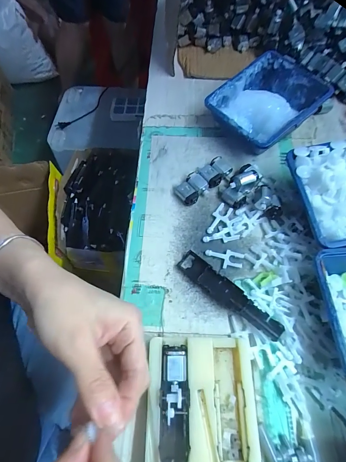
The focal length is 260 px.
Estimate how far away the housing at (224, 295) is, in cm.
27.0
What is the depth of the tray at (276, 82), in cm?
35.2
